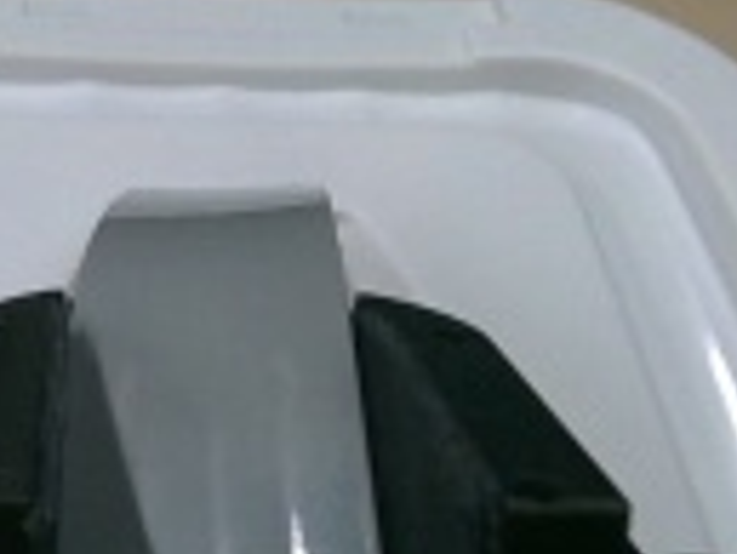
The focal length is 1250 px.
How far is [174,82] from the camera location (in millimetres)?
196

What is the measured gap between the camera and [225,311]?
0.098m

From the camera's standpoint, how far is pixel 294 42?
20.2 centimetres

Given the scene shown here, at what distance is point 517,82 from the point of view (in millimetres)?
212

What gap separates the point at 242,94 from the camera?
0.653 feet

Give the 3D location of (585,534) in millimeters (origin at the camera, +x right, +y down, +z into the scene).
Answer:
(12, 15, 75)

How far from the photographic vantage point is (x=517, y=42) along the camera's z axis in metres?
0.212

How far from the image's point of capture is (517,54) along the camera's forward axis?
210mm

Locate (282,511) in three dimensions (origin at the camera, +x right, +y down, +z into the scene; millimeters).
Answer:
(-6, 16, 86)

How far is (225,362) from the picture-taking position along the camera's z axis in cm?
9.4
